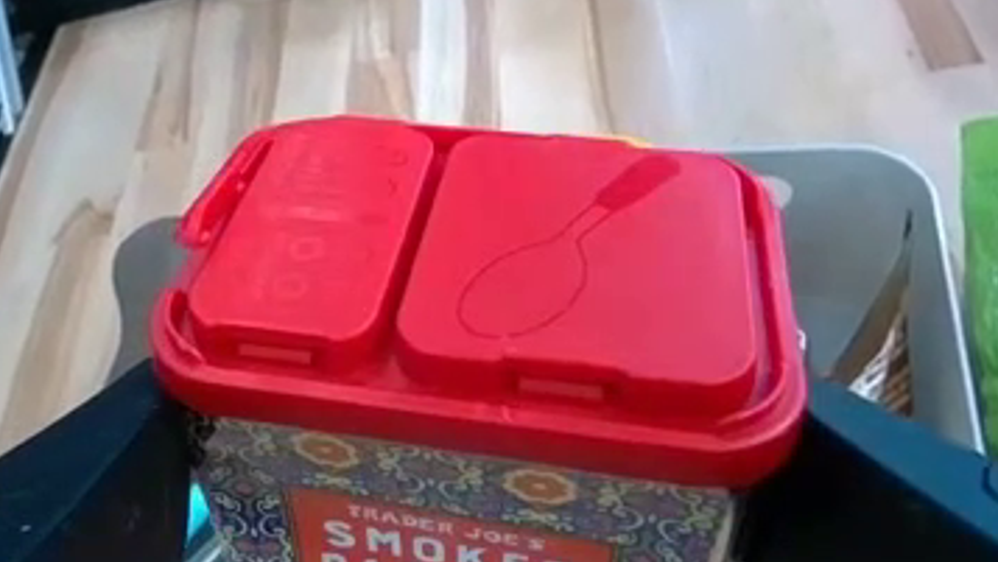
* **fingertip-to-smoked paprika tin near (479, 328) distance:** 1 in
